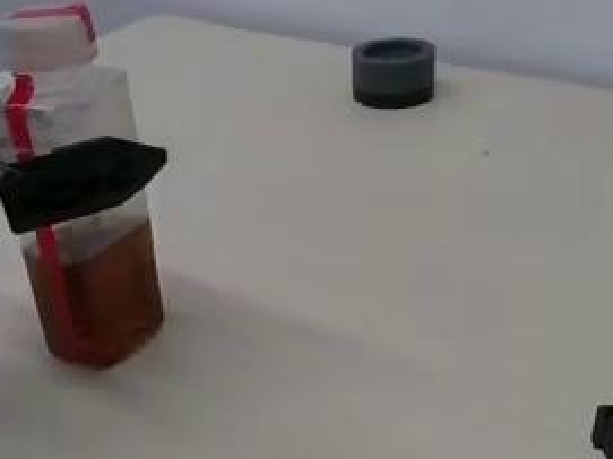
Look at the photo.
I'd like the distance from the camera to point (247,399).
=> about 0.382 meters
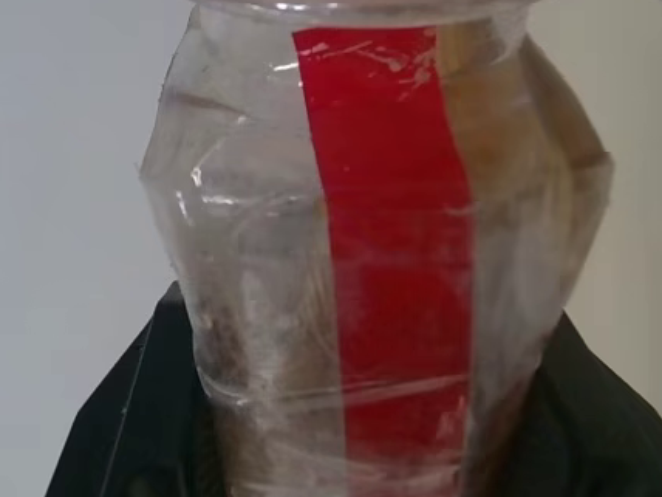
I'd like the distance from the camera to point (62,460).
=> about 0.061 meters
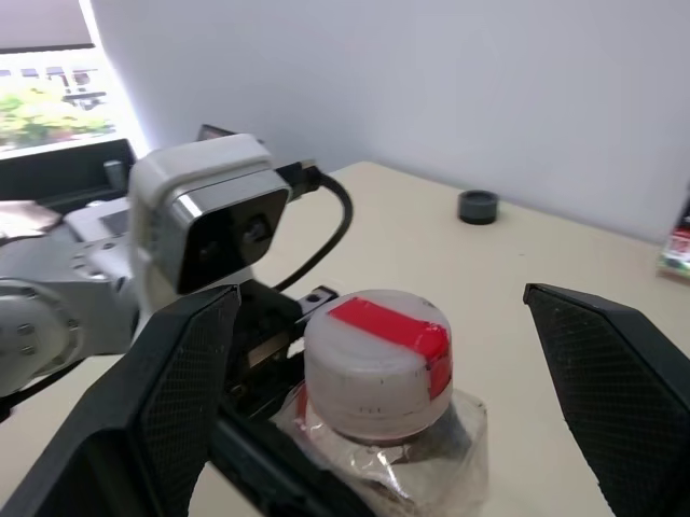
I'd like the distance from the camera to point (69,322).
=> about 0.213 meters
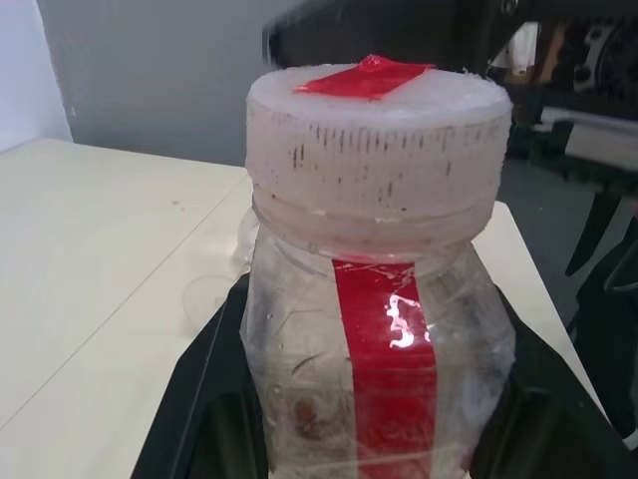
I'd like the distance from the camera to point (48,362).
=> about 0.281 meters
